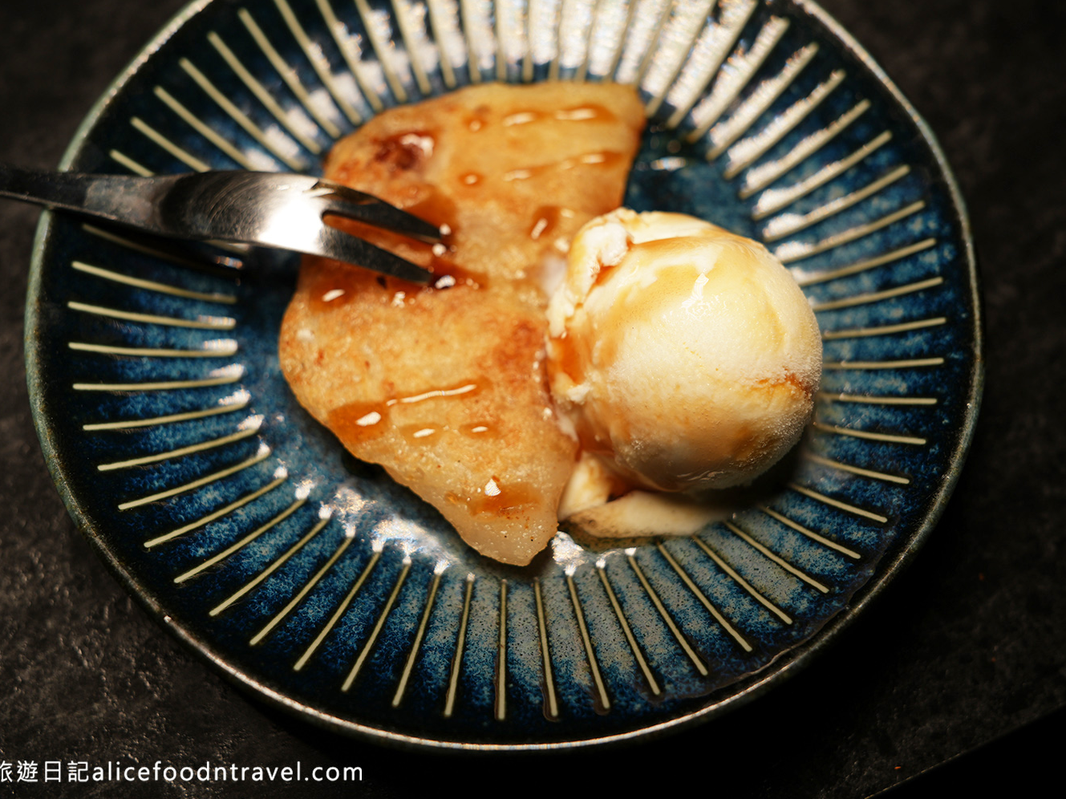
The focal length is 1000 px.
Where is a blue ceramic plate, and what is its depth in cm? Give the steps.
Location: (359, 537)
Endpoints: (42, 428), (966, 233)
Apparent size = √((966 − 42)² + (428 − 233)²) = 944 px
Real size ≈ 17.0 cm
Depth = focal length × real size ÷ apparent size = 1000 × 17.0 ÷ 944 = 18.0 cm
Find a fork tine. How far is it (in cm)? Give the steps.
Location: (375, 212)
Endpoints: (315, 189), (443, 237)
Apparent size = √((443 − 315)² + (237 − 189)²) = 137 px
Real size ≈ 2.5 cm
Depth = focal length × real size ÷ apparent size = 1000 × 2.5 ÷ 137 = 18.2 cm
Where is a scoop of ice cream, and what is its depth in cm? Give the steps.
Location: (679, 350)
Endpoints: (581, 229), (772, 463)
Apparent size = √((772 − 581)² + (463 − 229)²) = 302 px
Real size ≈ 5.0 cm
Depth = focal length × real size ÷ apparent size = 1000 × 5.0 ÷ 302 = 16.6 cm
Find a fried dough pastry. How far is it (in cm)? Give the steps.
Location: (483, 299)
Endpoints: (422, 495), (508, 87)
Apparent size = √((508 − 422)² + (495 − 87)²) = 417 px
Real size ≈ 7.6 cm
Depth = focal length × real size ÷ apparent size = 1000 × 7.6 ÷ 417 = 18.2 cm
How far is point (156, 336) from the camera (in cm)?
18.0
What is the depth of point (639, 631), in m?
0.165
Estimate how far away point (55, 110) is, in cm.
21.6
